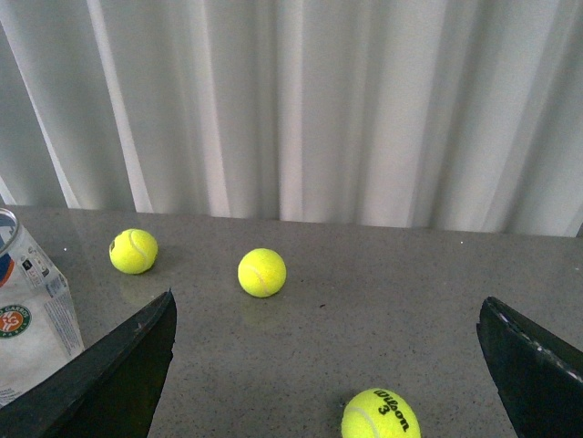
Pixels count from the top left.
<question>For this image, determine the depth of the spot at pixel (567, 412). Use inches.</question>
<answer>roughly 2.8 in</answer>
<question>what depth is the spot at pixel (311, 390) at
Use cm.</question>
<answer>roughly 39.3 cm</answer>
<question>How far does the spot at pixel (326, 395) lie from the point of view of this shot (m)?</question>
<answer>roughly 0.387 m</answer>
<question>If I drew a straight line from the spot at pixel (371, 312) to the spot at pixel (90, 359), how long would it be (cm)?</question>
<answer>roughly 46.0 cm</answer>
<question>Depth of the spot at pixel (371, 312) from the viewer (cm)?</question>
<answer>roughly 49.7 cm</answer>
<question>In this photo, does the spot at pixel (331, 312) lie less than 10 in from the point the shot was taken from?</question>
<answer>nope</answer>
